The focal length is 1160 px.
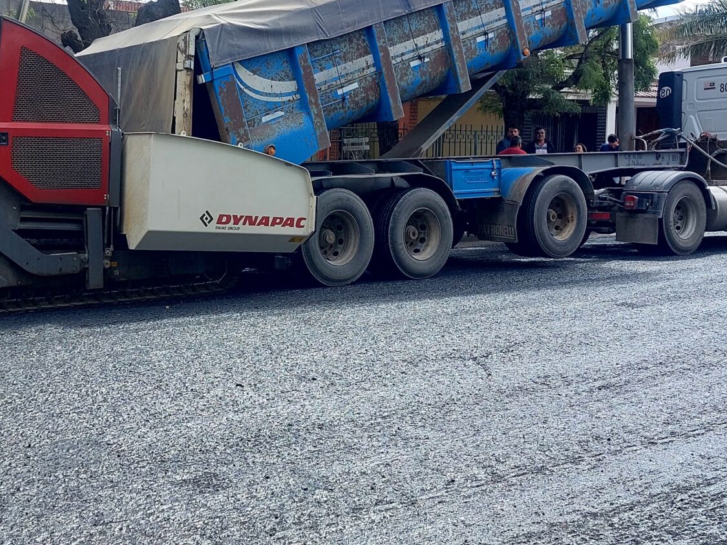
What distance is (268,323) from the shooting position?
847cm

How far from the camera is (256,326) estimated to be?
327 inches

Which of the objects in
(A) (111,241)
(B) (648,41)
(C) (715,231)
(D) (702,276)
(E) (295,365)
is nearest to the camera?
(E) (295,365)

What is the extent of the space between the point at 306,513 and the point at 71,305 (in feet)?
17.8

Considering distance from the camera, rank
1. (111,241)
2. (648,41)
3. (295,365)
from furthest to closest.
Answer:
(648,41), (111,241), (295,365)

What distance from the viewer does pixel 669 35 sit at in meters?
28.2

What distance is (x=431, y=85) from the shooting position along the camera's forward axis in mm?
11803

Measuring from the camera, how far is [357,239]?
11.0 m

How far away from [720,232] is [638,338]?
796cm

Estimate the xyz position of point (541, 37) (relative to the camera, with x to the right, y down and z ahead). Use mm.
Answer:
(1885, -2520, 12635)

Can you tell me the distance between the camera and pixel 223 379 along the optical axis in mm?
6462

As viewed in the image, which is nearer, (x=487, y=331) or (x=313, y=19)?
(x=487, y=331)

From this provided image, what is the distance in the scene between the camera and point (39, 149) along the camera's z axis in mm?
8534

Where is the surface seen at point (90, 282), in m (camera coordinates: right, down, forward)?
(-2.16, 0.08, 9.05)

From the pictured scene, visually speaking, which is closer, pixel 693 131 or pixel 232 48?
pixel 232 48

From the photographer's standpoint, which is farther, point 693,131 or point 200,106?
point 693,131

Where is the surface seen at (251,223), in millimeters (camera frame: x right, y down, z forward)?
(-940, -415, 9691)

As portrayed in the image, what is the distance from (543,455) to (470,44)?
7.55m

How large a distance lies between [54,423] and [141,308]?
3.87 metres

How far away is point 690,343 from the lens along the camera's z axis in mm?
7672

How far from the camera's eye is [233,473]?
4749 millimetres

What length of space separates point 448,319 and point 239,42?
3.24m

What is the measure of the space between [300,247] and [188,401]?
4575 millimetres
